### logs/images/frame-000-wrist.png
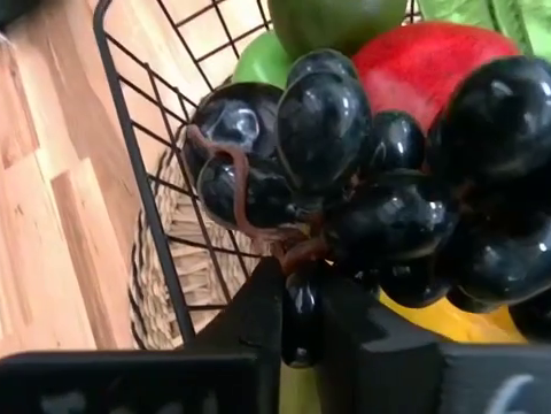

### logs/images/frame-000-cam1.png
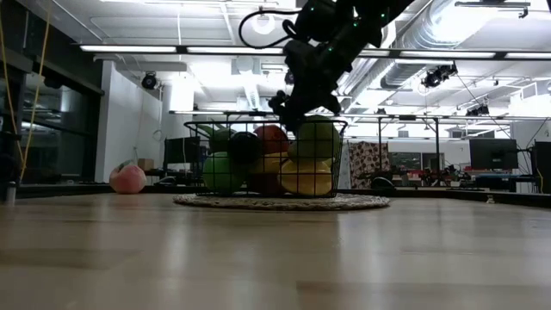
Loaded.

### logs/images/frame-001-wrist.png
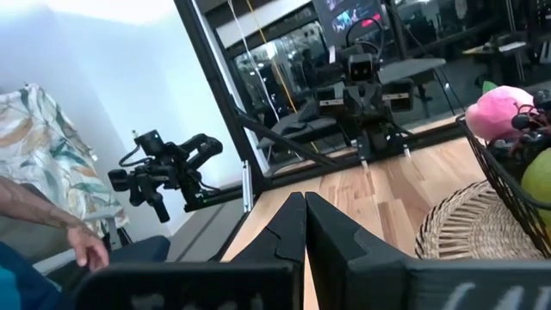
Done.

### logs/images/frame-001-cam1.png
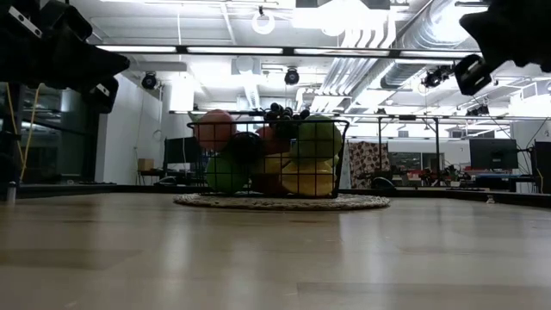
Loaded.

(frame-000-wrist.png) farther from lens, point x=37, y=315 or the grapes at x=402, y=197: point x=37, y=315
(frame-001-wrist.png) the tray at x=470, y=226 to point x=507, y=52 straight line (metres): 2.242
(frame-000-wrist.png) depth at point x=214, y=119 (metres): 0.156
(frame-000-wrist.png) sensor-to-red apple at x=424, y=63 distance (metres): 0.123
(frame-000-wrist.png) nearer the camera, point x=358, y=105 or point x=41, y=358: point x=41, y=358
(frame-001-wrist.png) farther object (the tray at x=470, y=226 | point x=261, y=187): point x=261, y=187
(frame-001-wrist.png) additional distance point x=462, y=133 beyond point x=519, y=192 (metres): 0.444
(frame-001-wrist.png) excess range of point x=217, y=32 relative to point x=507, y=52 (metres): 1.883
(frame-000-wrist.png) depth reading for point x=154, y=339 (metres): 0.260
